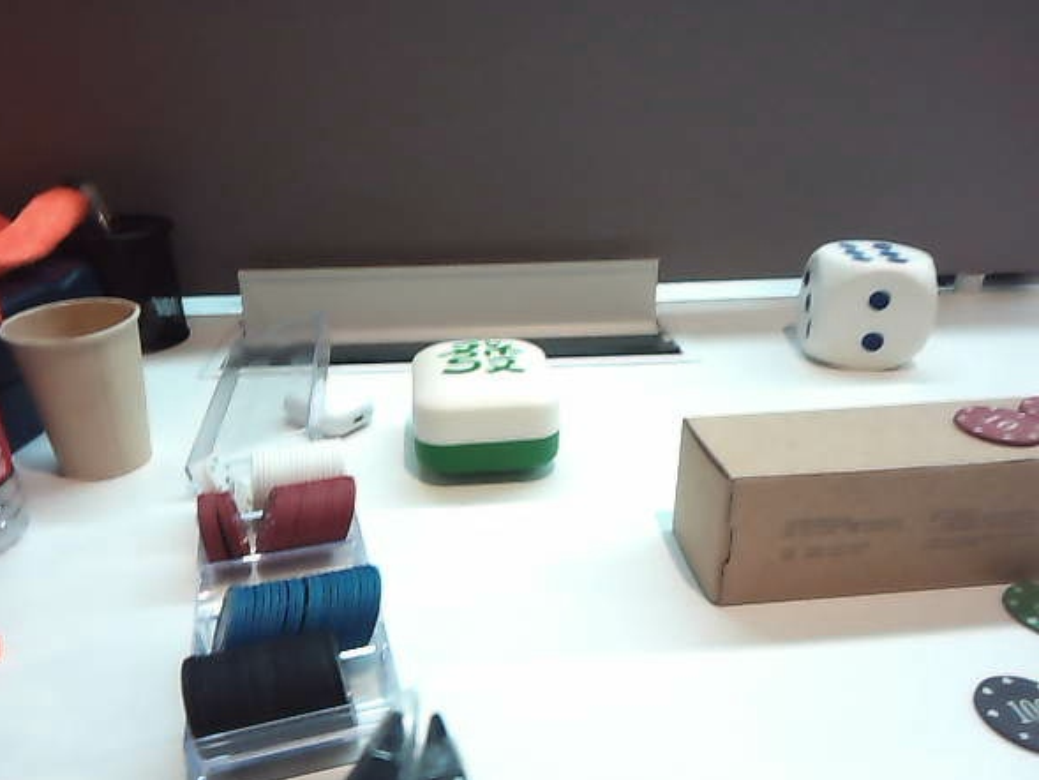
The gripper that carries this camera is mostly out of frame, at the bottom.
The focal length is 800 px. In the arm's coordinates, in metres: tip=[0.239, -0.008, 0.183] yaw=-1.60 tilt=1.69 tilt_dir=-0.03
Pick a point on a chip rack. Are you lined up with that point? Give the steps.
Chip rack: at (283, 655)
Spot straight below the gripper: below the picture
Offset right in the picture: about -0.073 m
Offset up in the picture: about 0.162 m
Picture right, in the arm's axes = (cos(yaw), sin(yaw)) = (cos(-1.60), sin(-1.60)) = (-0.029, -1.000)
Picture up, in the arm's axes = (-sin(yaw), cos(yaw)) = (1.000, -0.029)
Move = offset right * picture right + offset up * picture up = -0.073 * (-0.029, -1.000) + 0.162 * (1.000, -0.029) = (0.164, 0.068) m
Target = tip + move = (0.239, -0.008) + (0.164, 0.068) = (0.403, 0.060) m
Distance to move = sqrt(0.164^2 + 0.068^2) = 0.178 m
Lined up (within 0.02 m)? 0.178 >= 0.02, so no
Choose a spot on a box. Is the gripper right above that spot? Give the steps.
Box: at (863, 496)
Spot straight below the gripper: below the picture
Offset right in the picture: about 0.165 m
Offset up in the picture: about 0.242 m
Picture right, in the arm's axes = (cos(yaw), sin(yaw)) = (cos(-1.60), sin(-1.60)) = (-0.029, -1.000)
Picture up, in the arm's axes = (-sin(yaw), cos(yaw)) = (1.000, -0.029)
Move = offset right * picture right + offset up * picture up = 0.165 * (-0.029, -1.000) + 0.242 * (1.000, -0.029) = (0.237, -0.172) m
Target = tip + move = (0.239, -0.008) + (0.237, -0.172) = (0.476, -0.180) m
Distance to move = sqrt(0.237^2 + (-0.172)^2) = 0.293 m
Lined up (within 0.02 m)? 0.293 >= 0.02, so no
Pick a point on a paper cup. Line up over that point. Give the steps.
Paper cup: at (80, 387)
Spot straight below the gripper: below the picture
Offset right in the picture: about -0.230 m
Offset up in the picture: about 0.354 m
Picture right, in the arm's axes = (cos(yaw), sin(yaw)) = (cos(-1.60), sin(-1.60)) = (-0.029, -1.000)
Picture up, in the arm's axes = (-sin(yaw), cos(yaw)) = (1.000, -0.029)
Move = offset right * picture right + offset up * picture up = -0.230 * (-0.029, -1.000) + 0.354 * (1.000, -0.029) = (0.361, 0.220) m
Target = tip + move = (0.239, -0.008) + (0.361, 0.220) = (0.600, 0.212) m
Distance to move = sqrt(0.361^2 + 0.220^2) = 0.423 m
Already lined up (within 0.02 m)? 0.423 >= 0.02, so no
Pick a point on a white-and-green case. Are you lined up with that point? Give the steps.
White-and-green case: at (484, 406)
Spot straight below the gripper: below the picture
Offset right in the picture: about -0.002 m
Offset up in the picture: about 0.344 m
Picture right, in the arm's axes = (cos(yaw), sin(yaw)) = (cos(-1.60), sin(-1.60)) = (-0.029, -1.000)
Picture up, in the arm's axes = (-sin(yaw), cos(yaw)) = (1.000, -0.029)
Move = offset right * picture right + offset up * picture up = -0.002 * (-0.029, -1.000) + 0.344 * (1.000, -0.029) = (0.344, -0.008) m
Target = tip + move = (0.239, -0.008) + (0.344, -0.008) = (0.583, -0.016) m
Distance to move = sqrt(0.344^2 + (-0.008)^2) = 0.344 m
Lined up (within 0.02 m)? 0.344 >= 0.02, so no
